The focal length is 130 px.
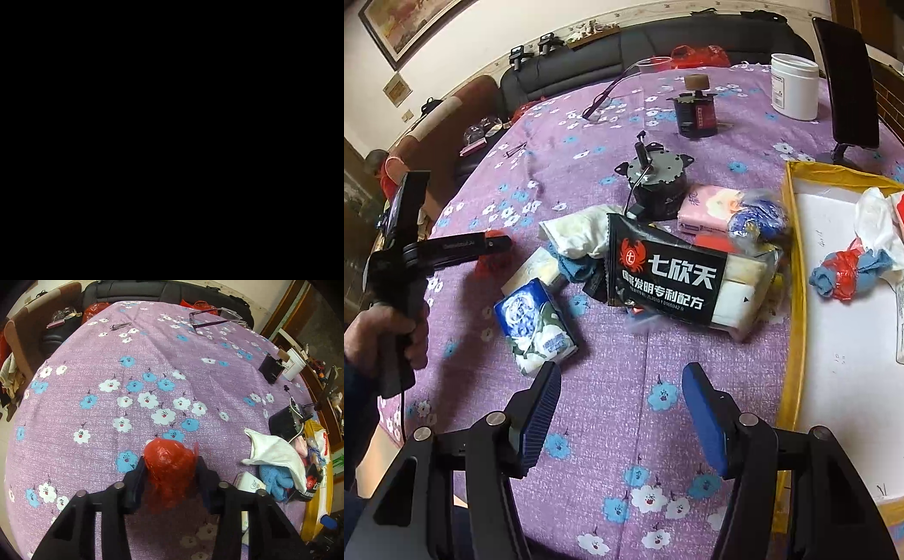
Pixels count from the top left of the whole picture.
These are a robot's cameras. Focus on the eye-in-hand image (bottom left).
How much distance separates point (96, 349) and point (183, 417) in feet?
0.628

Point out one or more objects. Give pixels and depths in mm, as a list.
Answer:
- crumpled red plastic bag (170, 465): 95 mm
- metal clip (119, 325): 223 mm

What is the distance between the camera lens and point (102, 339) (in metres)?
0.191

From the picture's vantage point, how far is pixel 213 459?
5.61 inches

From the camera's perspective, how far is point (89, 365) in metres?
0.158

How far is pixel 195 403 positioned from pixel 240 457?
0.302 ft

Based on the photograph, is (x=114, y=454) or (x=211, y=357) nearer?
(x=114, y=454)

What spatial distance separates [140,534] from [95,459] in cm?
8.6

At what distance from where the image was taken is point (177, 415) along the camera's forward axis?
6.13 inches

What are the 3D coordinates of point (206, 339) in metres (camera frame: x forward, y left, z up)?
(0.265, -0.084, 0.206)

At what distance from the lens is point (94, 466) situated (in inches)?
4.34

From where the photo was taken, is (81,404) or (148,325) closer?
(81,404)

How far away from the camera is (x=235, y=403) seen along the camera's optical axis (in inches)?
7.37

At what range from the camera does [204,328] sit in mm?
302

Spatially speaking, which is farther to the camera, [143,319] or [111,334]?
[143,319]

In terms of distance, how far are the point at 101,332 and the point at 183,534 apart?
1.193ft

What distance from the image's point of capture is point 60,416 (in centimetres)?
11.8

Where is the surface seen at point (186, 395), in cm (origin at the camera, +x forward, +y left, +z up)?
(16.8, -1.9, 3.9)
